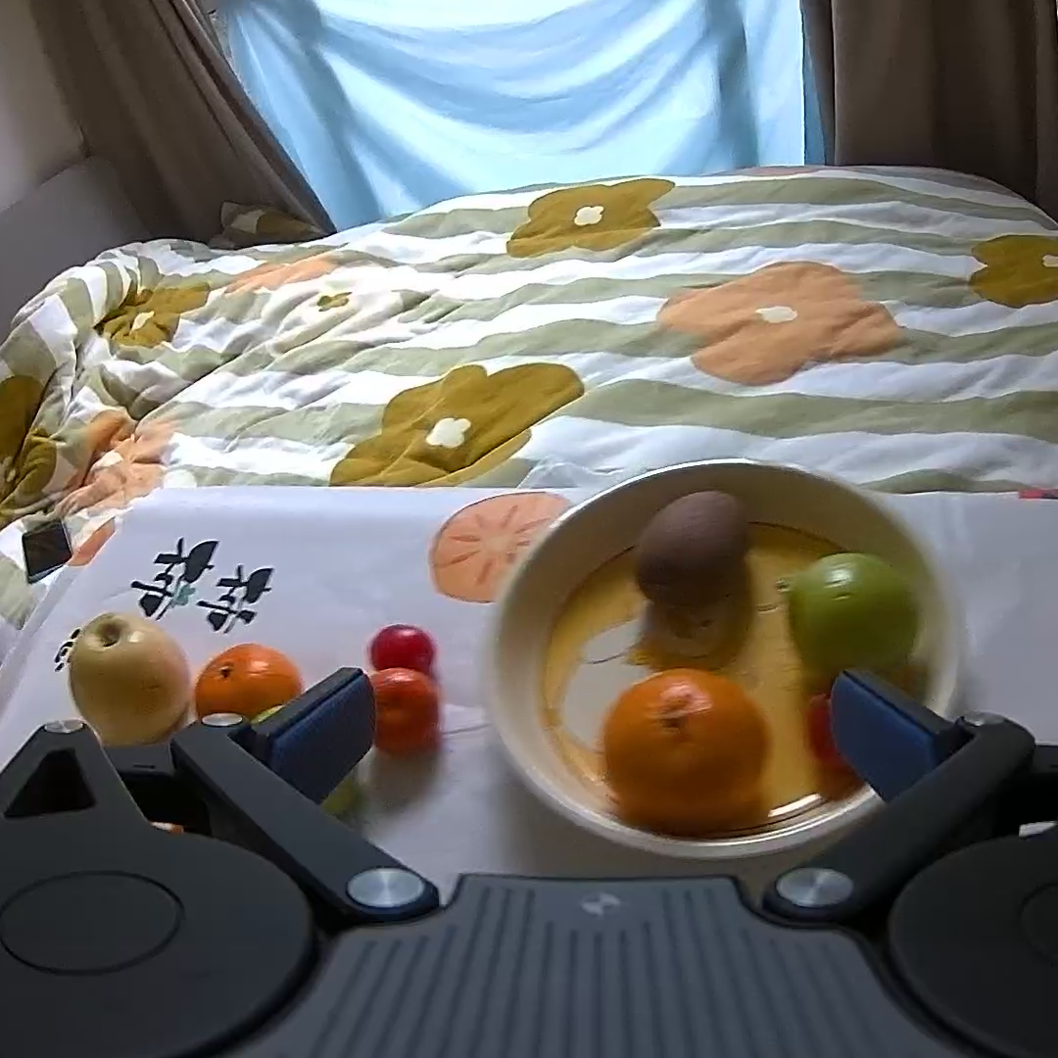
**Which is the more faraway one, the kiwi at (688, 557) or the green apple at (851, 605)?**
The kiwi

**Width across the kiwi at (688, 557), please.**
About 51 mm

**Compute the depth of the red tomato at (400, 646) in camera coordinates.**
About 334 mm

